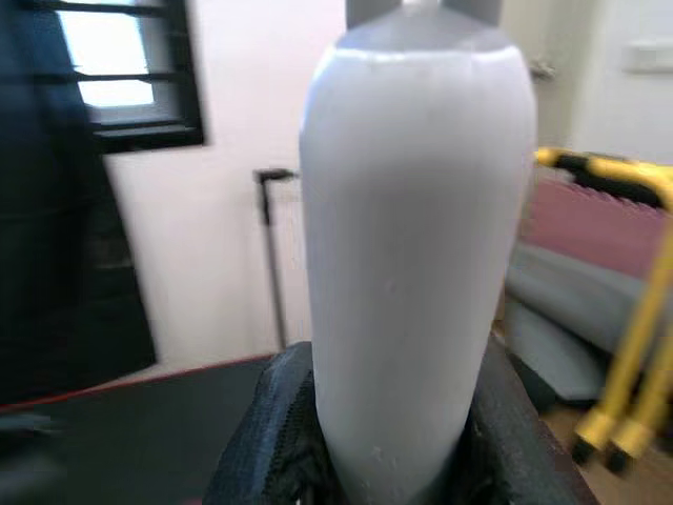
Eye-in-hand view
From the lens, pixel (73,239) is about 78.3 centimeters away.
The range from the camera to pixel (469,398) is 6.3 centimeters.
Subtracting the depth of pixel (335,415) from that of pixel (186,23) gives 72.3 centimeters.
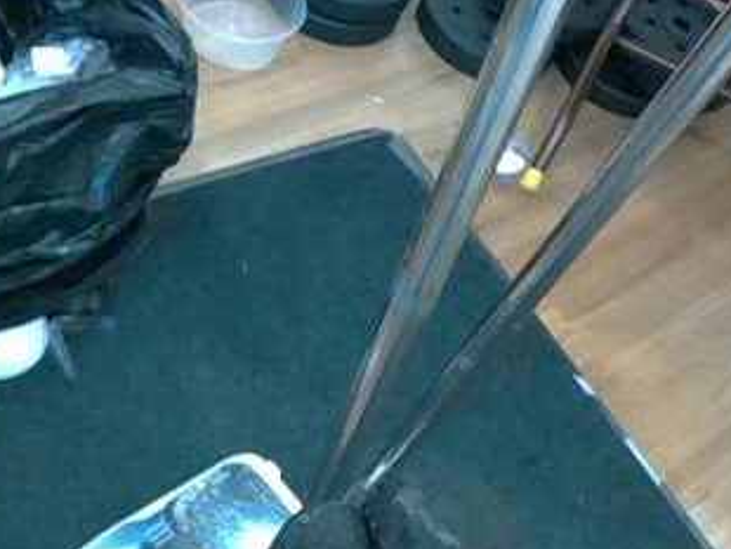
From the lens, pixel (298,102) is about 120.7 centimeters away.
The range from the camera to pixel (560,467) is 99.6 centimeters.
